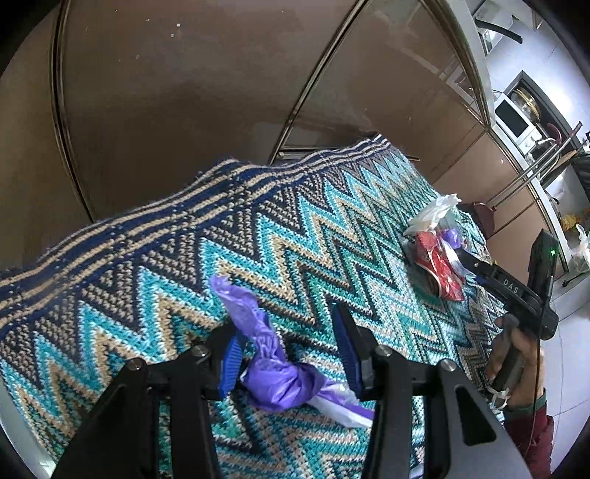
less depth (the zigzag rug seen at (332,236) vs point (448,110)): The zigzag rug seen at (332,236).
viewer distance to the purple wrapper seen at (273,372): 9.1 cm.
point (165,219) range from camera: 13.3 cm.
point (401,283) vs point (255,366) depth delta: 10.8 cm.
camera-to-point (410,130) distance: 42.2 cm.
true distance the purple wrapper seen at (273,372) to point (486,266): 26.2 cm.
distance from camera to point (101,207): 19.8 cm.
